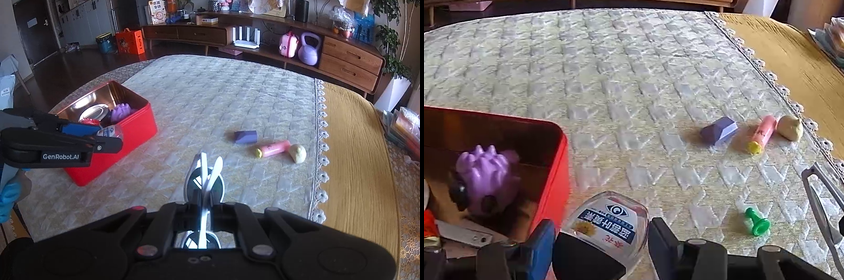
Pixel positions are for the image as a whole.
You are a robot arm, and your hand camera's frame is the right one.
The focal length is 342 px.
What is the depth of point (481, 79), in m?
0.40
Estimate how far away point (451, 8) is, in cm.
173.2
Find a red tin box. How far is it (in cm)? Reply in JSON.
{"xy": [554, 170], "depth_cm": 22.3}
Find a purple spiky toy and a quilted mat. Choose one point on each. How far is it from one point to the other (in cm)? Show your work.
Purple spiky toy: pixel (487, 179), depth: about 22.7 cm
Quilted mat: pixel (605, 79), depth: about 40.7 cm
Offset in the image plane: about 13.3 cm
Depth offset = 40.7 - 22.7 = 18.0 cm
Total distance = sqrt(offset in the image plane^2 + depth offset^2) = sqrt(13.3^2 + 18.0^2) = 22.4 cm
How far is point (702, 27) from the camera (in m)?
0.54
